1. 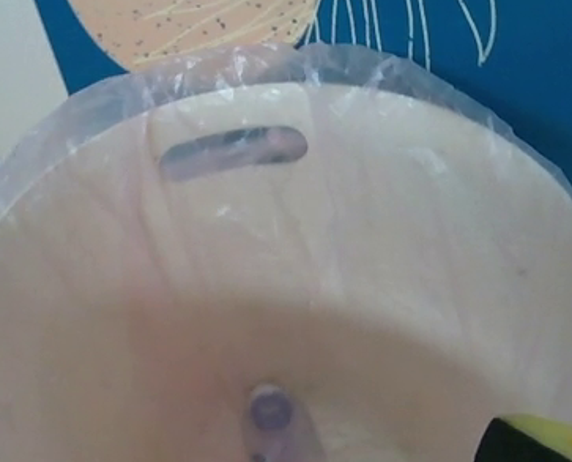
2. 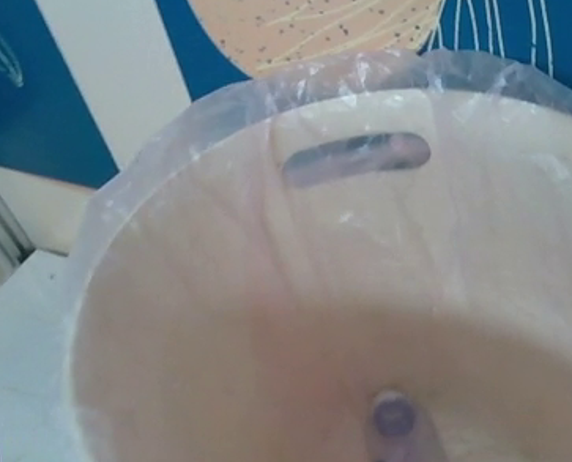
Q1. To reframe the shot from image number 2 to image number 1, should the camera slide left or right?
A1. right

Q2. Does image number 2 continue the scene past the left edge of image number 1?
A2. yes

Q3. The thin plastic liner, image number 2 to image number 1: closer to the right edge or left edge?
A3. left edge

